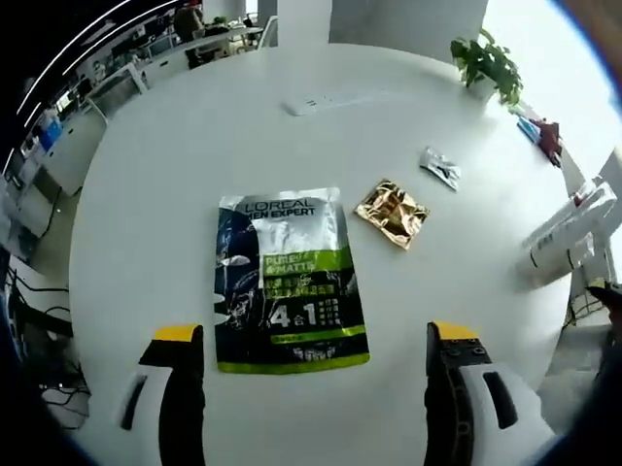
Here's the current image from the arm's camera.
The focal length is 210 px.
pixel (197, 297) distance from viewpoint	15.0 cm
distance camera to pixel (241, 365)	12.7 cm
pixel (473, 161) vs pixel (234, 248) depth delta	9.1 cm
true distance pixel (241, 365) to pixel (475, 340)	15.4 cm
pixel (236, 137) z distance from camera	24.5 cm
distance between pixel (234, 248) and pixel (197, 297)	5.6 cm
depth at pixel (335, 291)	15.8 cm
pixel (475, 340) camera range	6.1 cm
